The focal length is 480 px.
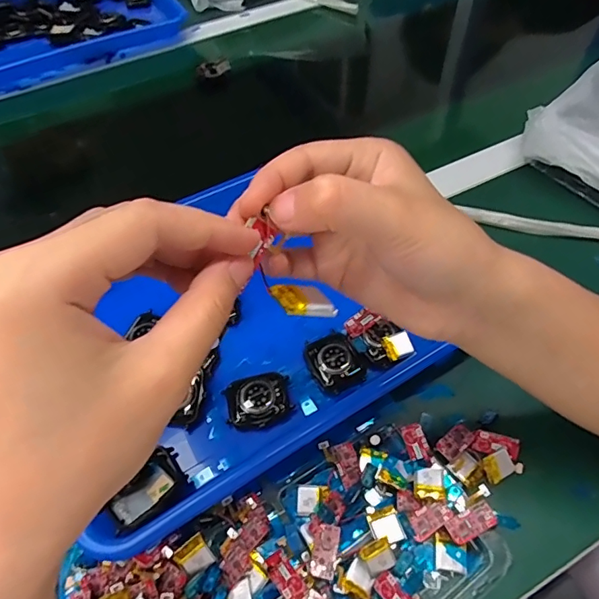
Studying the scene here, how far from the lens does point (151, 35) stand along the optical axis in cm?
66.1

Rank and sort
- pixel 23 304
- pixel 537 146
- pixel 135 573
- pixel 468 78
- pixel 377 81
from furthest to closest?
1. pixel 377 81
2. pixel 468 78
3. pixel 537 146
4. pixel 135 573
5. pixel 23 304

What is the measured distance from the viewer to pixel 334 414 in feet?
1.097

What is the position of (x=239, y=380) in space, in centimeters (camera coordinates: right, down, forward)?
(-4.3, 5.8, 34.2)

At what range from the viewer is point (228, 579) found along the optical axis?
0.908 ft

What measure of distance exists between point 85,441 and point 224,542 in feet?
0.635

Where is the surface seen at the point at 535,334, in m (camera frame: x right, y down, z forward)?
(0.112, 0.017, 0.227)

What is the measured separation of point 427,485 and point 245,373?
145 millimetres

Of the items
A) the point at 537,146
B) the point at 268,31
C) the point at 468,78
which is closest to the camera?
the point at 537,146

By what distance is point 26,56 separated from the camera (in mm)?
669

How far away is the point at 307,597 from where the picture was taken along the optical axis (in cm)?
27.5

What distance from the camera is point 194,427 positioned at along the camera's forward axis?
1.083 feet

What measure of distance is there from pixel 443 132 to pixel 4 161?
98.2cm

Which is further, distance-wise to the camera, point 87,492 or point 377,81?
point 377,81

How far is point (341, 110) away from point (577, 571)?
1.745 m

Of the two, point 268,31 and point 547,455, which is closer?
point 547,455

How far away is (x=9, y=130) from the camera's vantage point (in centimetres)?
105.9

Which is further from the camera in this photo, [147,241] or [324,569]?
[324,569]

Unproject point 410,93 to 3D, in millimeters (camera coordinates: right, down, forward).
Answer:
(379, -704, 1630)

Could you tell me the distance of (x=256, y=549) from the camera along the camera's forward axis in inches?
11.47

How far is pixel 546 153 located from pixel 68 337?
45.6cm

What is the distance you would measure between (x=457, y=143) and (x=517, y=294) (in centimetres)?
90.5

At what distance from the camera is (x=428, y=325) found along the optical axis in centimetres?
22.1
